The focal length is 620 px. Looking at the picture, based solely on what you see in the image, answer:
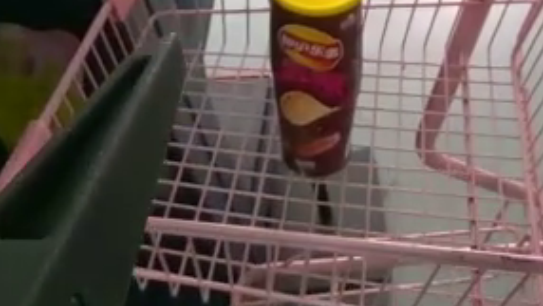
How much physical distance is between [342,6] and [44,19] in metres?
0.32

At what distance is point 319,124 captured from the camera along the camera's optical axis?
0.53 metres

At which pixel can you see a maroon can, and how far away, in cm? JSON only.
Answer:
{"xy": [316, 63], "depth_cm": 47.6}

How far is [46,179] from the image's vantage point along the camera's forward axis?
0.312 feet

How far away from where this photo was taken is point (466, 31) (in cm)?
64.2

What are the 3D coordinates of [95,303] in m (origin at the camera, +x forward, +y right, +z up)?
(0.094, -0.024, -0.020)

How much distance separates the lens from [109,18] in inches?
22.92

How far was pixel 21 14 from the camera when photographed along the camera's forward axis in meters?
0.61

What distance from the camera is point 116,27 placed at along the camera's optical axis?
601mm

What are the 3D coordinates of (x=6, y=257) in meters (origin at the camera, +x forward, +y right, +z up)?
(0.083, -0.031, -0.012)

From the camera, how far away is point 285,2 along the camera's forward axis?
1.426 ft

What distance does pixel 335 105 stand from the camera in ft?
1.67
